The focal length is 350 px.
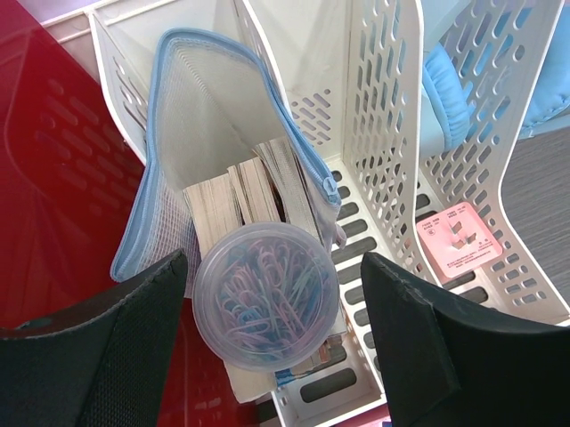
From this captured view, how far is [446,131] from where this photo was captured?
10.23 inches

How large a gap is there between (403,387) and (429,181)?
1.151 feet

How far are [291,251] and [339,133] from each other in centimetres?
27.3

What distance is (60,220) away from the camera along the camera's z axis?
0.619ft

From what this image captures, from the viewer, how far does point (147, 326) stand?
0.103 metres

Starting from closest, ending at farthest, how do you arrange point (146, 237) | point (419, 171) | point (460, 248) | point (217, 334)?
point (217, 334) → point (146, 237) → point (460, 248) → point (419, 171)

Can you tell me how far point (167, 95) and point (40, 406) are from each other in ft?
0.625

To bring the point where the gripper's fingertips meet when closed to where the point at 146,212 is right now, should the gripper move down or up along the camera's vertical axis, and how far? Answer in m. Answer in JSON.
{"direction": "up", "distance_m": 0.020}

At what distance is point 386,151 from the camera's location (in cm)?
29.7

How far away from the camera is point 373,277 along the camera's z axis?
0.131 metres

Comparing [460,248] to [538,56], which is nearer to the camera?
[538,56]

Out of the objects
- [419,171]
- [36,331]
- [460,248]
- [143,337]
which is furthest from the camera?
[419,171]

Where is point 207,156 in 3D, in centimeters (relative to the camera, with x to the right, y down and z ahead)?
(-6.3, -4.8, 28.2)

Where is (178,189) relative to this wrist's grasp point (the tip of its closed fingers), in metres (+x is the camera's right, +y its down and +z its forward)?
(-0.061, -0.034, 0.060)

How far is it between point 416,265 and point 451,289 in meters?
0.075

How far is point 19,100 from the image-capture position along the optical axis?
0.173 meters

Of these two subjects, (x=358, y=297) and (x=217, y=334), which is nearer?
(x=217, y=334)

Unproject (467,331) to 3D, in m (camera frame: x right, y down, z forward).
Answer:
(0.036, 0.023, 0.068)

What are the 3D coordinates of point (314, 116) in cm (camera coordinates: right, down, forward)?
(2.9, -9.8, 34.7)

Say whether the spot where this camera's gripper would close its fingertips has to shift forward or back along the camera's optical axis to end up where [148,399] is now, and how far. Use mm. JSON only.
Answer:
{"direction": "back", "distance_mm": 46}

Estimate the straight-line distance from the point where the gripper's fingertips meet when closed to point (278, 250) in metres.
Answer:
0.007

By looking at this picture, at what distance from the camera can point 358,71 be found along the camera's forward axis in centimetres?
28.1

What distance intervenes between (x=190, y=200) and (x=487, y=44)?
0.784 ft

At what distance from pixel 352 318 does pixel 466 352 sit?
313 mm

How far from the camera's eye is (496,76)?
254mm

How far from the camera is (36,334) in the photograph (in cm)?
6.2

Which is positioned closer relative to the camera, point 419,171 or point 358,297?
point 358,297
